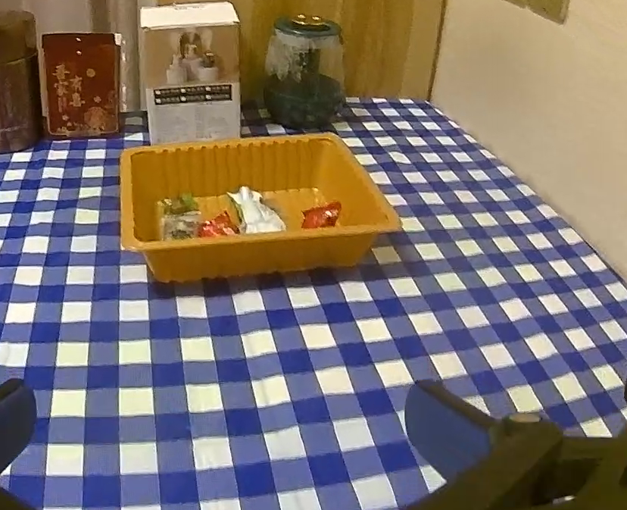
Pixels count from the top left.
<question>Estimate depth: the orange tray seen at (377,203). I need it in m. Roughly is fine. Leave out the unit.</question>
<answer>0.60</answer>
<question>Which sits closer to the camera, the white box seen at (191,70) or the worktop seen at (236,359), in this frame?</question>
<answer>worktop</answer>
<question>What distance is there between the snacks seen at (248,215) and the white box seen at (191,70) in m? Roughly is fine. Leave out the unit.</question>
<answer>0.26</answer>
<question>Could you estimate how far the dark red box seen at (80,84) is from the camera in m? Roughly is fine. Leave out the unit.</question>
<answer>0.73</answer>
